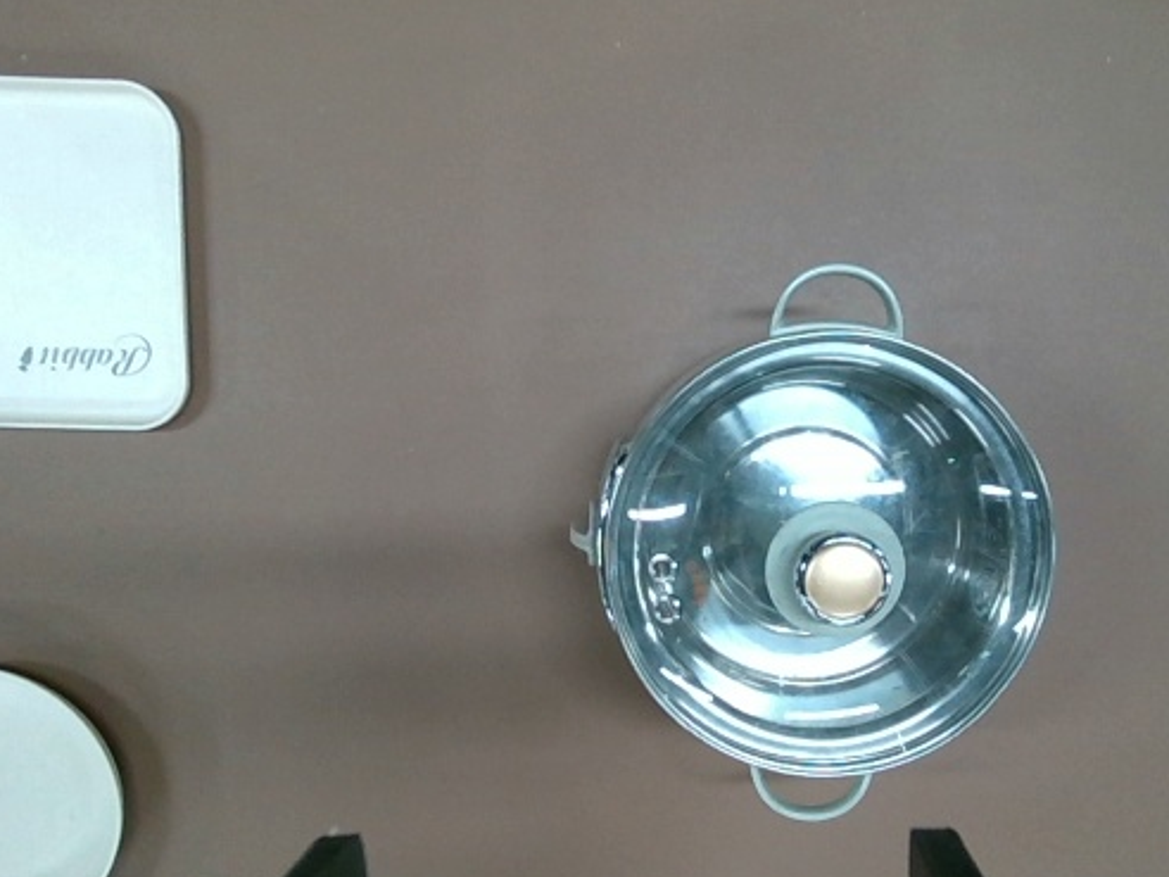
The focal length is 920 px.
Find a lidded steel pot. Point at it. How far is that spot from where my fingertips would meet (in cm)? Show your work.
Where the fingertips would meet: pixel (638, 847), depth: about 16.4 cm
Lidded steel pot: pixel (830, 571), depth: about 44.1 cm
Forward = object depth - fingertip depth = 44.1 - 16.4 = 27.7 cm
Right of the fingertips: about 7.3 cm
Down from the fingertips: about -3.1 cm
Straight-line distance = sqrt(forward^2 + right^2 + down^2) = sqrt(27.7^2 + 7.3^2 + (-3.1)^2) = 28.8 cm
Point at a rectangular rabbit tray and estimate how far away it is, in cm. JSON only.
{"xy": [43, 248], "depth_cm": 59.3}
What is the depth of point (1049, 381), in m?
0.612
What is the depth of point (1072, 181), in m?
0.596
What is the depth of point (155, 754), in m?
0.638
